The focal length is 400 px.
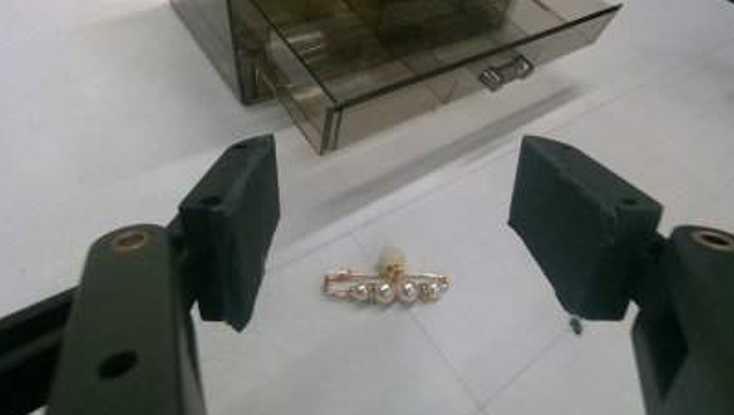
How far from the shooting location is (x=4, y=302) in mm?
152

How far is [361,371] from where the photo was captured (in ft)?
0.511

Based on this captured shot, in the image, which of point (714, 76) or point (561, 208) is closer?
point (561, 208)

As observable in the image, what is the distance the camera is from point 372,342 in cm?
16.3

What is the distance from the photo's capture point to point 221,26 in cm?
20.6

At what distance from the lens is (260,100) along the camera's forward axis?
238mm

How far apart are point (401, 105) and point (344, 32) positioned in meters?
0.083

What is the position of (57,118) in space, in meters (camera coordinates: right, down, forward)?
(-0.163, -0.047, 0.210)

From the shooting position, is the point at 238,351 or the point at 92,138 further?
the point at 92,138

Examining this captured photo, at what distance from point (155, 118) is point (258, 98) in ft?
0.188

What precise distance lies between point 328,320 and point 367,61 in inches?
7.00

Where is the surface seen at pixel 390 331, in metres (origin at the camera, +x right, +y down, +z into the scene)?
(0.010, 0.052, 0.167)

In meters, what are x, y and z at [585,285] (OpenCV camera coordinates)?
(0.045, 0.016, 0.081)

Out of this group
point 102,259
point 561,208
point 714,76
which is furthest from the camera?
point 714,76

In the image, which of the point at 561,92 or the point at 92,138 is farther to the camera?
the point at 561,92

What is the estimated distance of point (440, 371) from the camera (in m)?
0.160

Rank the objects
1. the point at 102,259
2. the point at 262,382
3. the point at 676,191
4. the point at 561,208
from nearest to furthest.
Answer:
the point at 102,259, the point at 561,208, the point at 262,382, the point at 676,191

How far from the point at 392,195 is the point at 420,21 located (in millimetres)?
134

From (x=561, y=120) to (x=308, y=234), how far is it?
7.62 inches

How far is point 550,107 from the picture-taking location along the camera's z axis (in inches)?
10.90

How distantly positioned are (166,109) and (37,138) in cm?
6.1

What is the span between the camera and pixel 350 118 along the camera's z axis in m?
0.169

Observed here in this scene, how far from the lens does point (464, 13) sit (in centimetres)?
28.8
